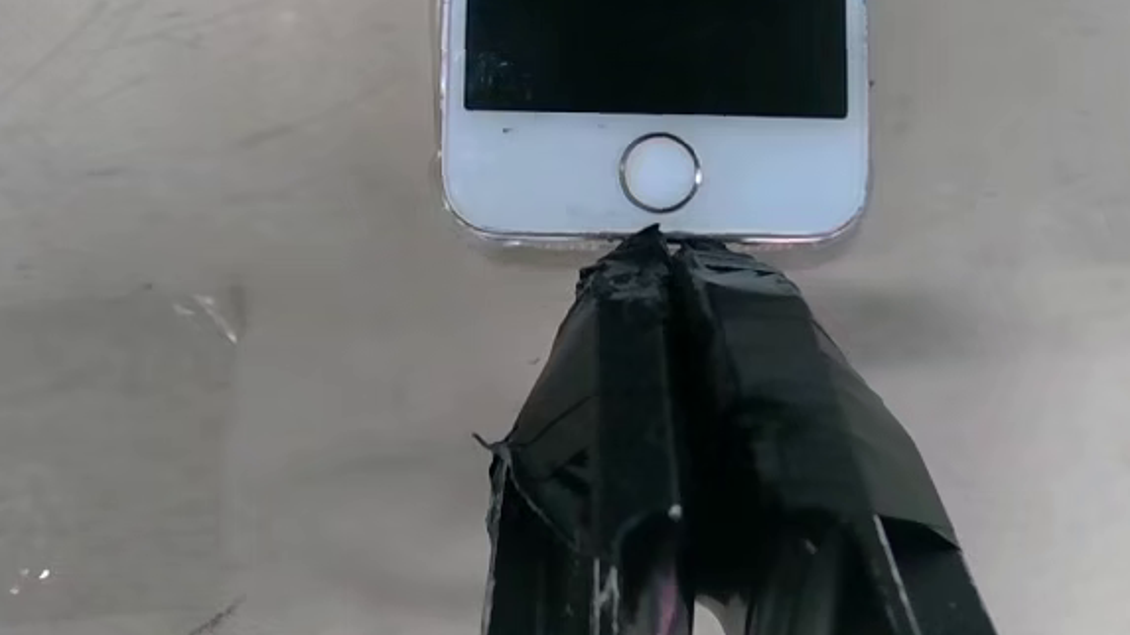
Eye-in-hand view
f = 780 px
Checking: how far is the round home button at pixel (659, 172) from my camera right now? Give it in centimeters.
Around 11 cm.
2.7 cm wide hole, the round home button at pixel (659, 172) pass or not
yes
